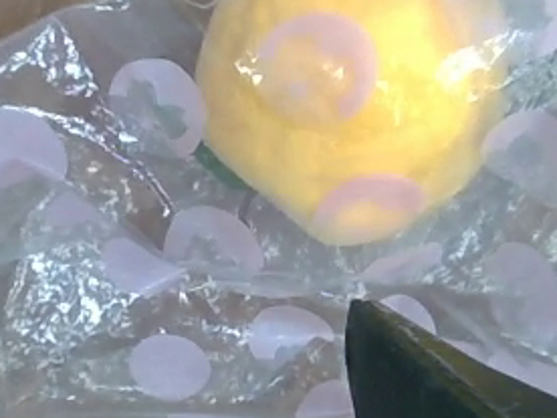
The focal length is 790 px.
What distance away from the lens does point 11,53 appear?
234 millimetres

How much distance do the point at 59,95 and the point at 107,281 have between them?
64 millimetres

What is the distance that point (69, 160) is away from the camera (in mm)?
246

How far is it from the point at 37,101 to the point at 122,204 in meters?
0.04

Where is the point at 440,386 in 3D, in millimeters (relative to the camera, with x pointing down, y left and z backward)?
(22, -20, -104)

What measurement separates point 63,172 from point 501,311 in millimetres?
146

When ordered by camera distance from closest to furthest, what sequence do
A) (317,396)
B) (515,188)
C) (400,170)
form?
(400,170)
(515,188)
(317,396)

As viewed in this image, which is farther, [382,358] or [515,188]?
[515,188]

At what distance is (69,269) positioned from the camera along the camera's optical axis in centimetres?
25.6

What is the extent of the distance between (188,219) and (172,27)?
0.200 feet

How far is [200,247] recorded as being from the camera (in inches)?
10.03

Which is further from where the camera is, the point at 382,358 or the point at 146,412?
the point at 146,412

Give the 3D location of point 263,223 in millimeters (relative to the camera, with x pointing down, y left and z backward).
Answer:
(4, 5, -249)

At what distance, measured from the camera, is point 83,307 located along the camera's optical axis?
10.24 inches

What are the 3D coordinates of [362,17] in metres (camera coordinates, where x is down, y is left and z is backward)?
(-0.042, -0.018, -0.177)

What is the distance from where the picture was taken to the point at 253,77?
0.18 meters

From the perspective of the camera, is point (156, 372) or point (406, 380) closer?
point (406, 380)

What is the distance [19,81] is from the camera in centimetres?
23.6

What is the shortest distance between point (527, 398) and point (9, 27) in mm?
189

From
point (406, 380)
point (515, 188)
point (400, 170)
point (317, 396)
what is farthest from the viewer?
point (317, 396)

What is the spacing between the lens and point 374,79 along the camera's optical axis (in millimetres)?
179

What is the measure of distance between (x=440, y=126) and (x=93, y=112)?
110 mm

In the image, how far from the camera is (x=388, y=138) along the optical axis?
7.26 inches
